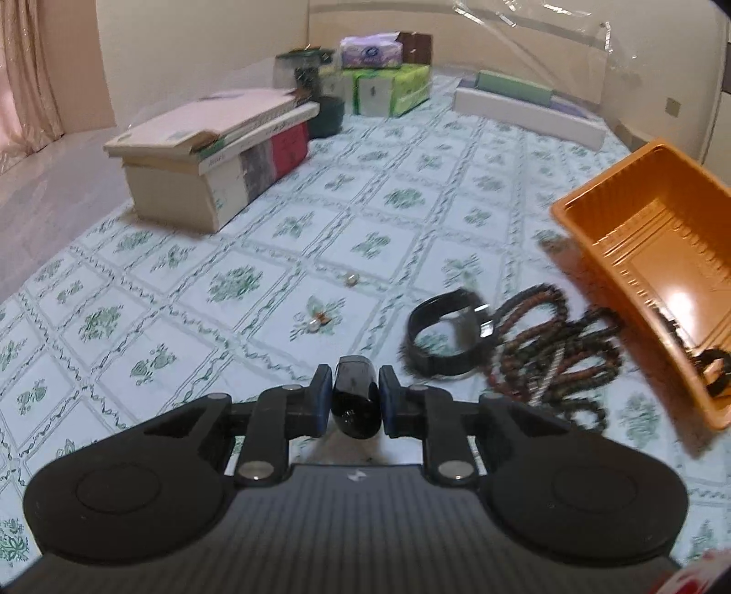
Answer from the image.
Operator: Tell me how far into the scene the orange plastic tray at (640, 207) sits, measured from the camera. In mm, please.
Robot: It's roughly 296 mm from the lens.
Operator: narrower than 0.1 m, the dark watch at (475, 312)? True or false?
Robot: true
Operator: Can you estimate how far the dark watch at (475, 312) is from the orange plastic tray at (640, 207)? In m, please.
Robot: Around 0.30 m, point to point.
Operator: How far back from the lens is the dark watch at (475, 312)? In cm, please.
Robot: Somewhere near 21 cm.
